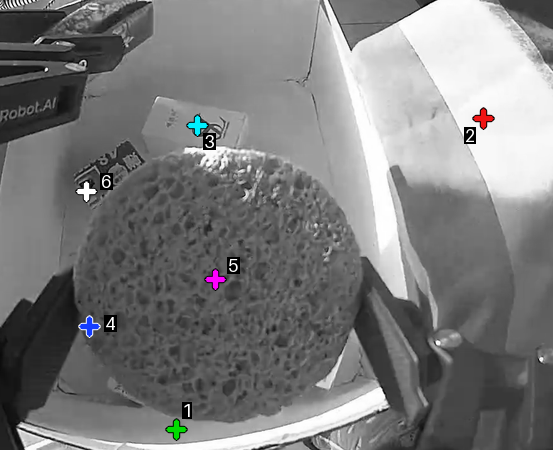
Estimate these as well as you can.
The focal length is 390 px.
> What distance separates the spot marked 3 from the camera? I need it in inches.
12.0 in
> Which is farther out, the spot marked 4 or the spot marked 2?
the spot marked 2
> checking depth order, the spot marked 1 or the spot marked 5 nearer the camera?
the spot marked 5
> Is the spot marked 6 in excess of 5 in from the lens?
yes
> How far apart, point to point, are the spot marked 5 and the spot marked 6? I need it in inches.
9.0 in
